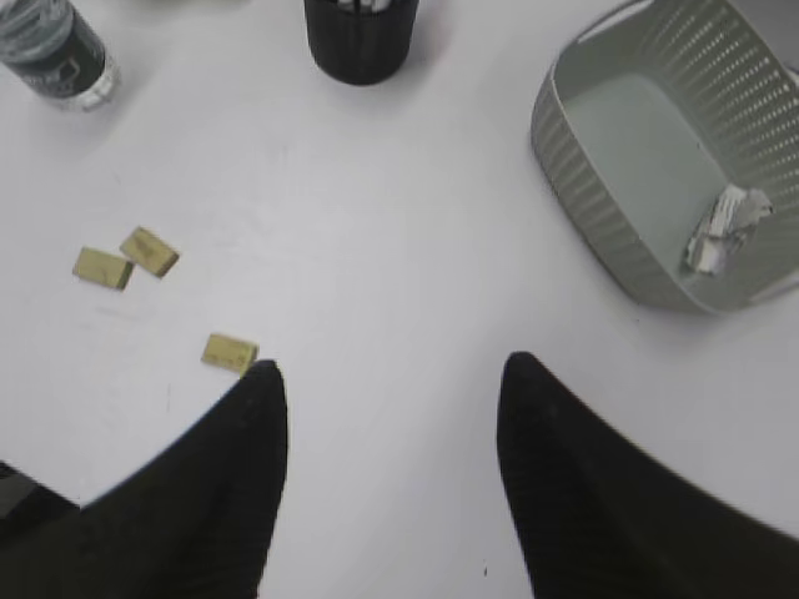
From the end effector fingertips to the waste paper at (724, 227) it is 41.1 cm.
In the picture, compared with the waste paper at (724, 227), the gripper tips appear lower.
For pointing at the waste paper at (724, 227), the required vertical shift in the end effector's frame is down.
